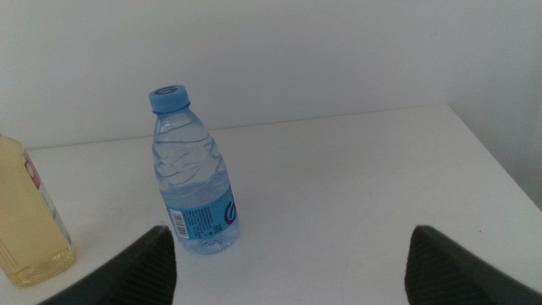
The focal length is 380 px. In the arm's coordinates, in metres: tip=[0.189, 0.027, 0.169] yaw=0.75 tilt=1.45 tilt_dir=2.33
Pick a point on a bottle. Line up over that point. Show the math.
Bottle: pixel (190, 172)
Where the gripper would land: below the picture
Offset right in the picture ≈ -0.087 m
Offset up in the picture ≈ 0.203 m
Picture right, in the arm's axes = (cos(yaw), sin(yaw)) = (cos(0.75), sin(0.75)) = (0.732, 0.682)
Picture up, in the arm's axes = (-sin(yaw), cos(yaw)) = (-0.682, 0.732)
Move = offset right × picture right + offset up × picture up = -0.087 × (0.732, 0.682) + 0.203 × (-0.682, 0.732) = (-0.202, 0.089) m
Target = tip + move = (0.189, 0.027) + (-0.202, 0.089) = (-0.013, 0.116) m
Length of the move = √((-0.202)² + 0.089²) = 0.221 m
Already lined up (within 0.02 m)? 0.221 ≥ 0.02, so no
